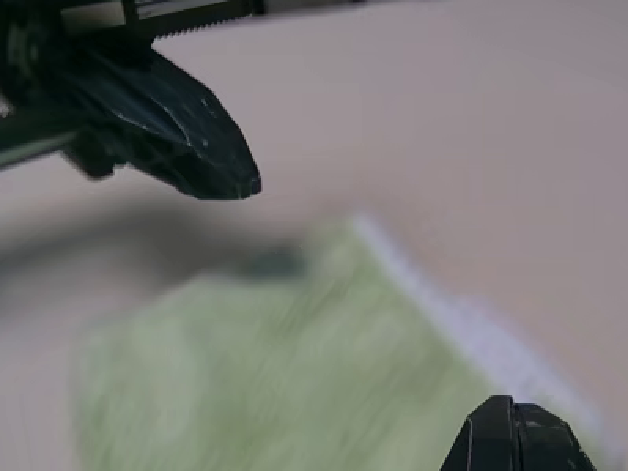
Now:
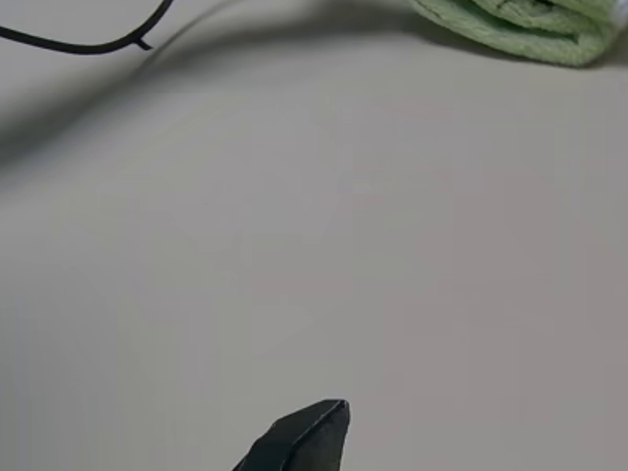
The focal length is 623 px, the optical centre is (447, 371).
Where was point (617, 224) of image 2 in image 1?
hidden
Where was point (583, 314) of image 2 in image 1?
out of view
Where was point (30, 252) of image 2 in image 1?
out of view
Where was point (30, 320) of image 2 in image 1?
out of view
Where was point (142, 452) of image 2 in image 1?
out of view
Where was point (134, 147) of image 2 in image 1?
out of view
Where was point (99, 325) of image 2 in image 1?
out of view
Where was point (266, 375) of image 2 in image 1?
out of view
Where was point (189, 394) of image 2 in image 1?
out of view
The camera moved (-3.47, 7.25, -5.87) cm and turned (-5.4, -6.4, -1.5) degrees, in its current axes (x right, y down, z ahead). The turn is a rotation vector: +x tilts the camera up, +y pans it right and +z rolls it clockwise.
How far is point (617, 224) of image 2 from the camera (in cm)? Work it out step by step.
In image 1: hidden, so can't triangulate
Estimated depth ~ 26.8 cm
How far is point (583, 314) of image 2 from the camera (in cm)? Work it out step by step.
In image 1: out of view, so can't triangulate
Estimated depth ~ 23.4 cm
